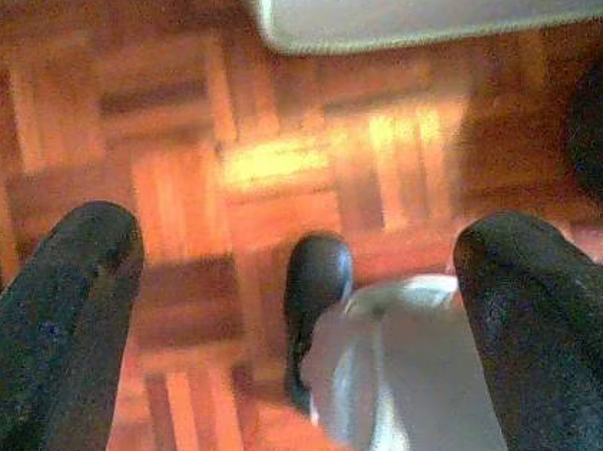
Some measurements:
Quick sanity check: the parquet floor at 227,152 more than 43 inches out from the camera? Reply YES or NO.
NO
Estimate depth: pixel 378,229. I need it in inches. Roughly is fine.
26 inches
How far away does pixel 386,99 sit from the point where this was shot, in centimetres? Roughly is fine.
65 centimetres
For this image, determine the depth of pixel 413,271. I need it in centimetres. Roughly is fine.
66 centimetres
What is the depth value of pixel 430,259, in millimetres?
661 millimetres
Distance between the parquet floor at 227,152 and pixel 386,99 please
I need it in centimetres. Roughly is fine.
19 centimetres
